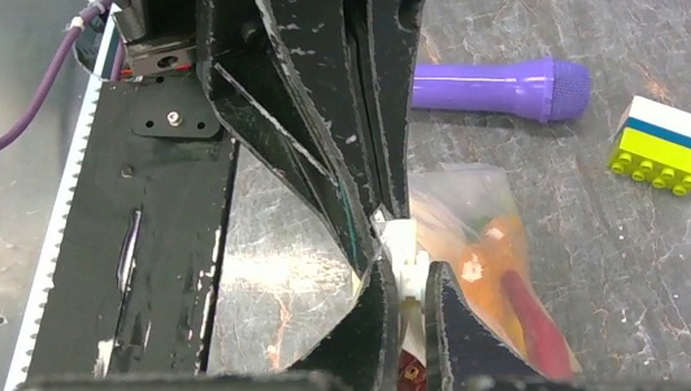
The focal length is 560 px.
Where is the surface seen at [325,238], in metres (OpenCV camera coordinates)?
(-0.013, 0.031, 0.417)

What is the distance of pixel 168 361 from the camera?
397 millimetres

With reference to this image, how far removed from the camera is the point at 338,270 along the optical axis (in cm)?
40.6

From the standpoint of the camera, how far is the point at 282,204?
0.43 m

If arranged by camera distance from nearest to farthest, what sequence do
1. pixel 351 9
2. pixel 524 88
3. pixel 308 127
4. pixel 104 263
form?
pixel 351 9 → pixel 308 127 → pixel 524 88 → pixel 104 263

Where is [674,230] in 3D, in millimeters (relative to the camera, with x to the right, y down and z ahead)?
(242, 26, 384)

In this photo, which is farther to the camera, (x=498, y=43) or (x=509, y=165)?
(x=498, y=43)

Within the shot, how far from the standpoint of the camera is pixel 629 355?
14.10 inches

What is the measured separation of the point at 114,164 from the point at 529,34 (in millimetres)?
347

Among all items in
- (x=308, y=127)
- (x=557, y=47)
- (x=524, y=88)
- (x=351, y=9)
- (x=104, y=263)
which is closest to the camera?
(x=351, y=9)

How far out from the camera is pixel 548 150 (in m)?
0.42

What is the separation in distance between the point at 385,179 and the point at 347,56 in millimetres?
35

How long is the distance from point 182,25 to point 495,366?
0.14m

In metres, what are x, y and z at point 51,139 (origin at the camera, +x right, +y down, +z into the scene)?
(-0.226, -0.043, 0.470)

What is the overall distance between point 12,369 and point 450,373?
0.42 meters

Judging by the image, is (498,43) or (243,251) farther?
(498,43)

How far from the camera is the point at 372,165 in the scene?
0.486ft

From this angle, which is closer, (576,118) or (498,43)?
(576,118)

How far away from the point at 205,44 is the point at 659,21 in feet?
1.43

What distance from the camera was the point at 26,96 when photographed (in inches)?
19.22

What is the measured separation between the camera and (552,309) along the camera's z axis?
14.80 inches

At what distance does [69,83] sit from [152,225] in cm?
15.1

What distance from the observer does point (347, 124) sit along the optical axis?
139 millimetres
